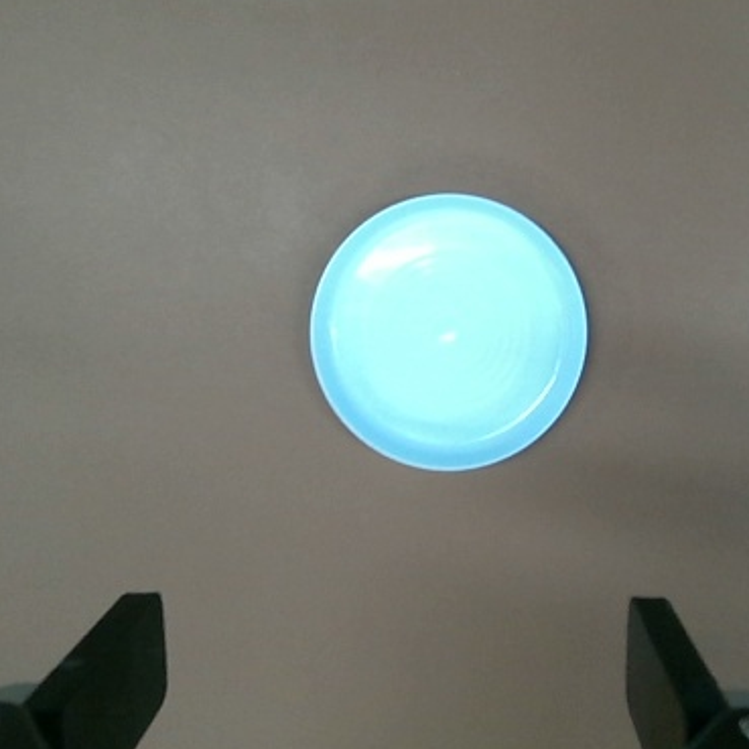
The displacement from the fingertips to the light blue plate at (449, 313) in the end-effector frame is 1.3 cm to the right, 5.0 cm up and 38.0 cm forward.
